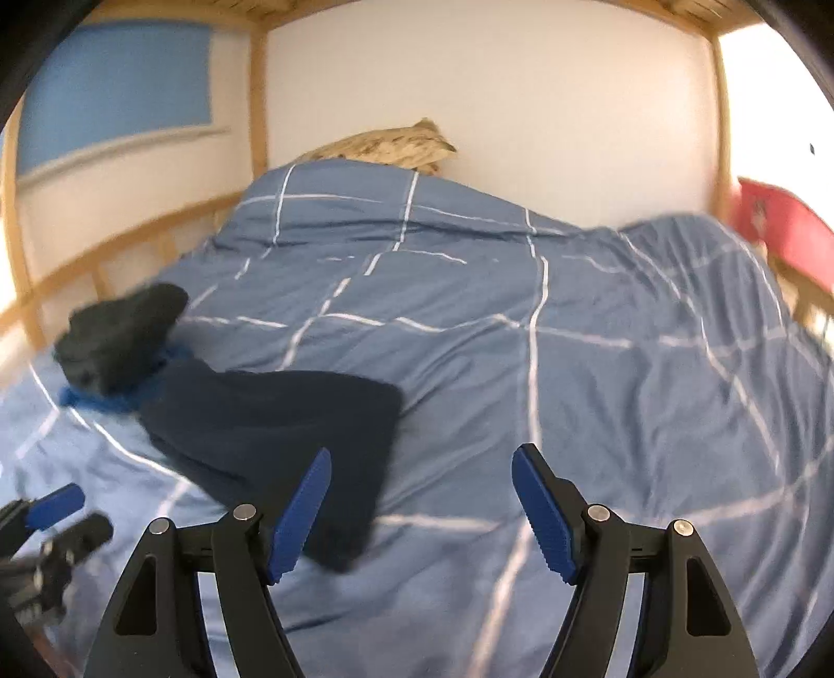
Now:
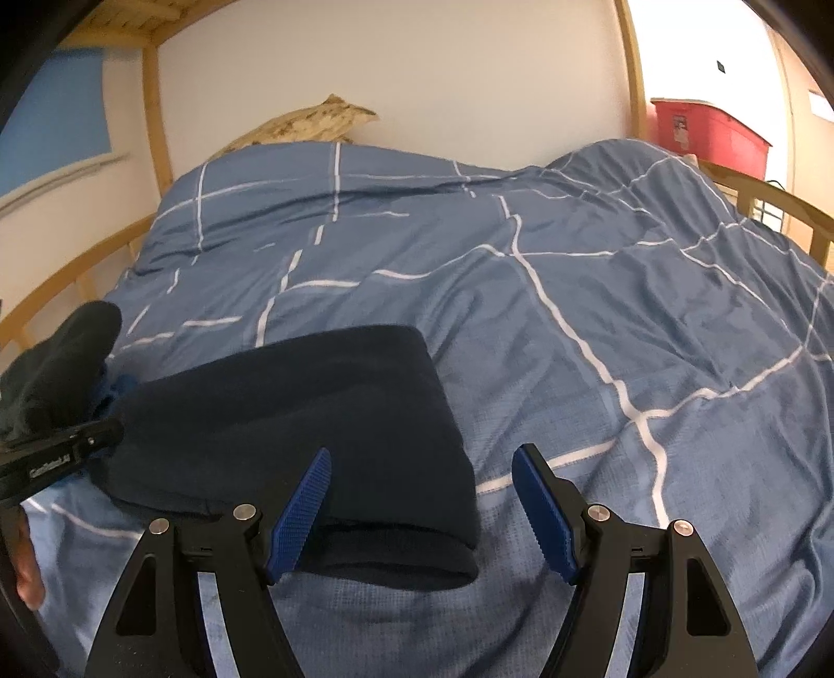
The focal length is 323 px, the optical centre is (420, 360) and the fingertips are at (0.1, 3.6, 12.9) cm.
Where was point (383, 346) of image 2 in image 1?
[367, 394]
